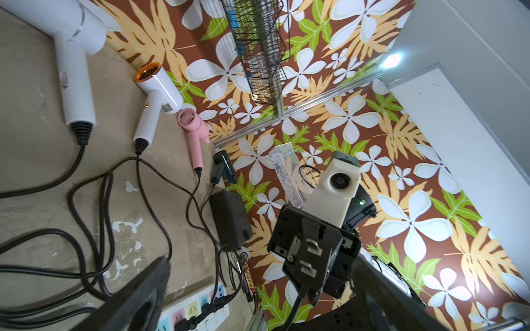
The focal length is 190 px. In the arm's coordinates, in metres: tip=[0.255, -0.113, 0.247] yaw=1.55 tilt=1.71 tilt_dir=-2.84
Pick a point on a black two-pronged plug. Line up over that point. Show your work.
Black two-pronged plug: pixel (309, 258)
Where the gripper would land: below the picture
Offset right in the picture: about 0.022 m
Offset up in the picture: about 0.023 m
Picture right, in the arm's axes = (cos(yaw), sin(yaw)) = (cos(1.55), sin(1.55)) = (0.021, 1.000)
Picture up, in the arm's axes = (-sin(yaw), cos(yaw)) = (-1.000, 0.021)
Move = offset right * picture right + offset up * picture up = 0.022 * (0.021, 1.000) + 0.023 * (-1.000, 0.021) = (-0.023, 0.022) m
New position = tip + move = (0.255, -0.113) + (-0.023, 0.022) = (0.232, -0.091) m
Length of the move = sqrt((-0.023)^2 + 0.022^2) = 0.032 m
Lined up before moving (within 0.02 m)? 0.032 >= 0.02, so no
